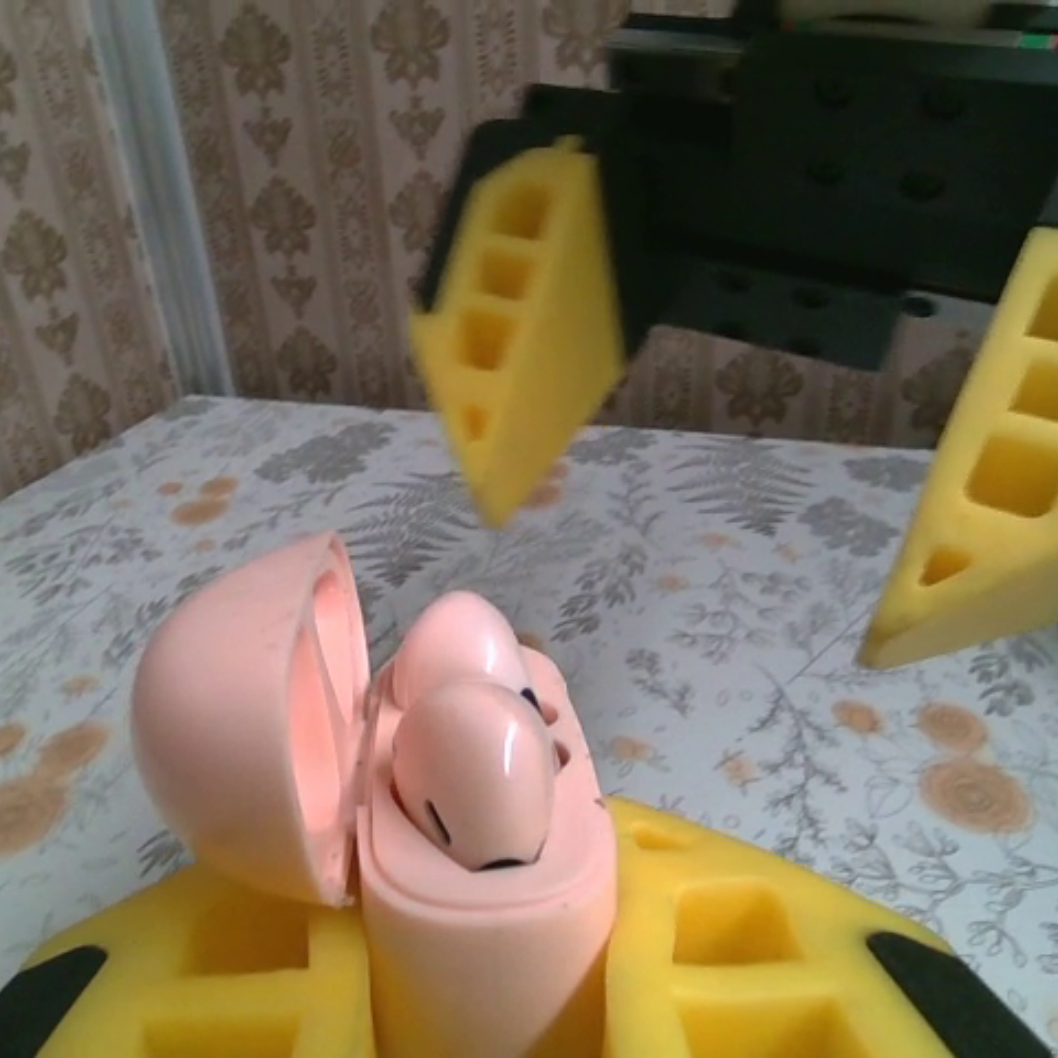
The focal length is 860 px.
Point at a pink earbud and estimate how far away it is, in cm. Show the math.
Pixel: (472, 748)
Opposite edges: (473, 679), (473, 869)
Size in pixels = 869 - 679 = 190 px
Physical size ≈ 1.4 cm
Distance from the camera = focal length × physical size / size in pixels = 860 × 1.4 / 190 = 6.3 cm
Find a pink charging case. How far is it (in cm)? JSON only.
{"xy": [263, 715], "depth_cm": 5.8}
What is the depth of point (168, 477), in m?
0.675
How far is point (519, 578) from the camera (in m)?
0.508
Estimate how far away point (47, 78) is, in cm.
68.4
